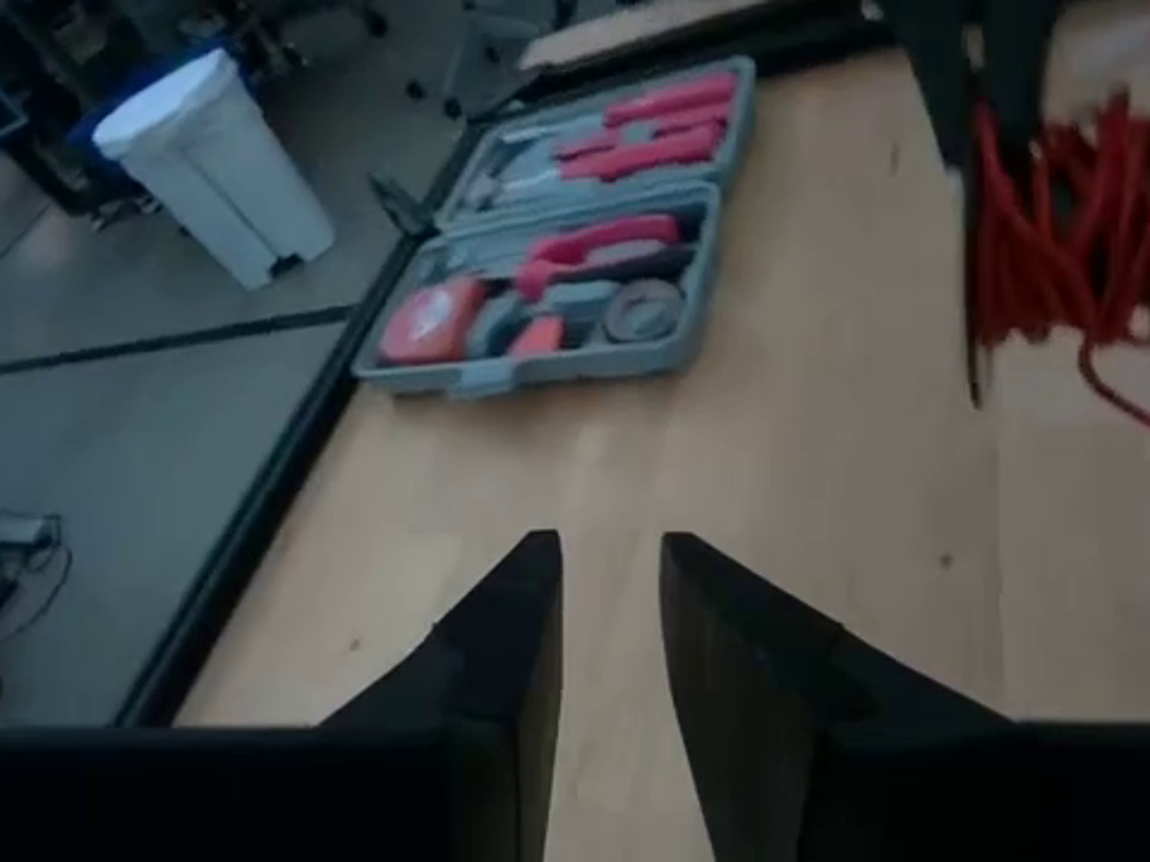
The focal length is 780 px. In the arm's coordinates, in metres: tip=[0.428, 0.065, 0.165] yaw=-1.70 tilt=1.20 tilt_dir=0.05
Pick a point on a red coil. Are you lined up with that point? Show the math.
Red coil: pixel (1052, 252)
Going straight down, the gripper lands: below the picture
Error right in the picture ≈ 0.080 m
Error up in the picture ≈ 0.053 m
Picture right, in the arm's axes = (cos(yaw), sin(yaw)) = (cos(-1.70), sin(-1.70)) = (-0.129, -0.992)
Picture up, in the arm's axes = (-sin(yaw), cos(yaw)) = (0.992, -0.129)
Move = error right · picture right + error up · picture up = 0.080 · (-0.129, -0.992) + 0.053 · (0.992, -0.129) = (0.042, -0.086) m
Goal = tip + move = (0.428, 0.065) + (0.042, -0.086) = (0.470, -0.021) m
Length of the move = √(0.042² + (-0.086)²) = 0.096 m
Lined up (within 0.02 m)? 0.096 ≥ 0.02, so no
